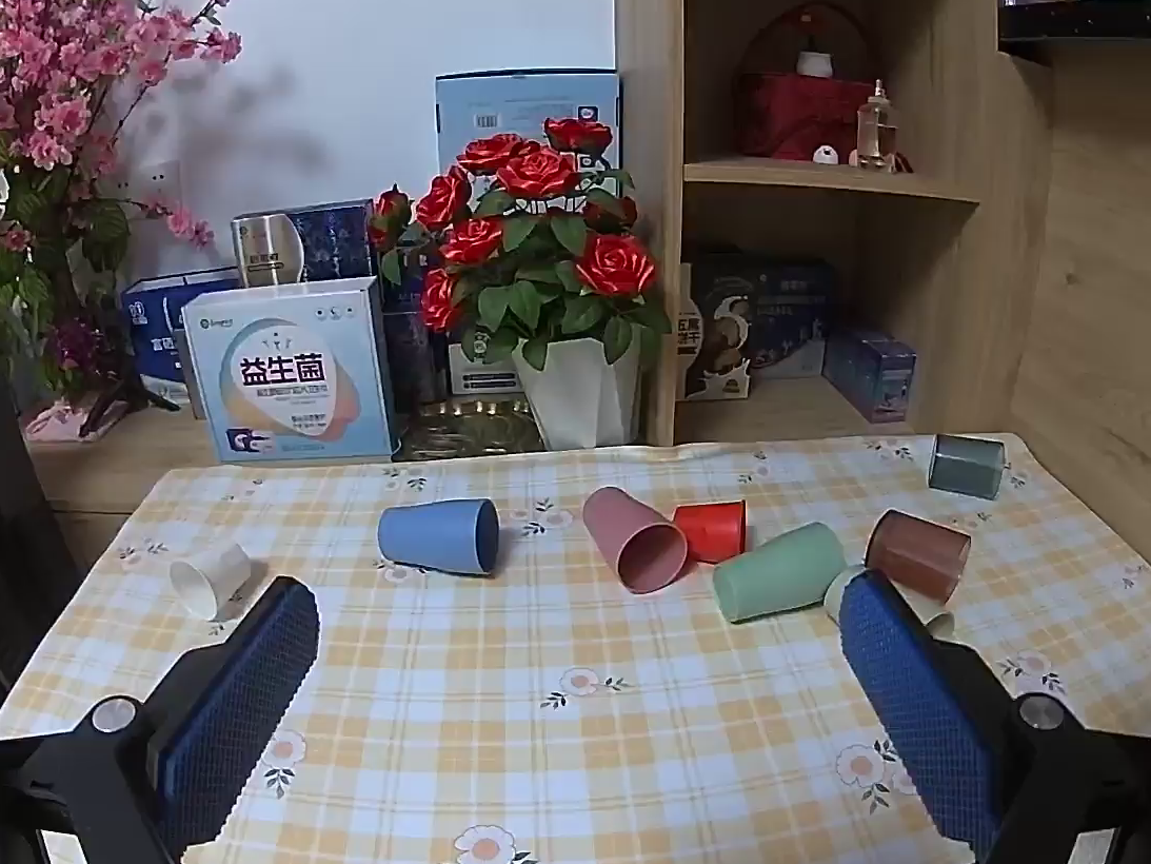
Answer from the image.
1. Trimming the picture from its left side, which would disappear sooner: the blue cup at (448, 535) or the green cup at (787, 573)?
the blue cup
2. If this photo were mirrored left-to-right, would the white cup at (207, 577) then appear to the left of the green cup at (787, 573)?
no
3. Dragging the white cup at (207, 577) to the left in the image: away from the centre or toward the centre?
away from the centre
